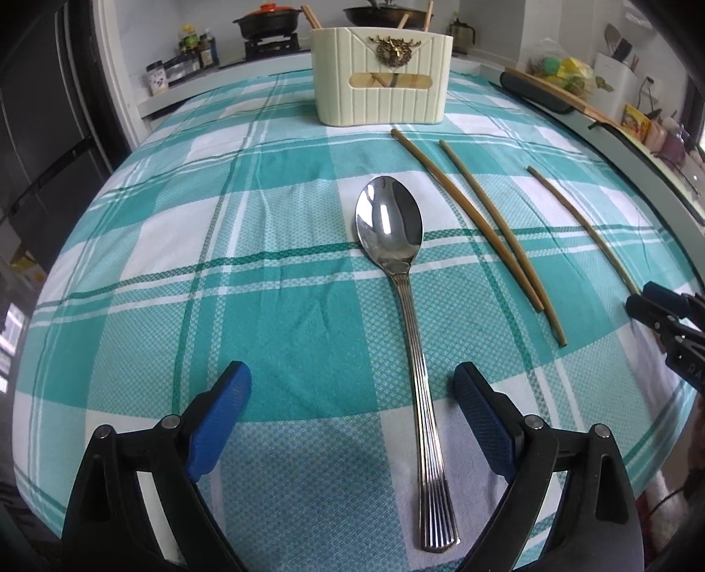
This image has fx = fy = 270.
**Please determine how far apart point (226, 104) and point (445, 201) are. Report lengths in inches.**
Approx. 18.7 inches

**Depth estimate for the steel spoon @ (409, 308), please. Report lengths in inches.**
Approx. 5.2 inches

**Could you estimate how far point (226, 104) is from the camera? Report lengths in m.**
Approx. 0.394 metres

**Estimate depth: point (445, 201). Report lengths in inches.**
Approx. 7.2 inches

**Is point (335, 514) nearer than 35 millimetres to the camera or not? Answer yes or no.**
No

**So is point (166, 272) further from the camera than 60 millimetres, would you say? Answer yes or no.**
Yes

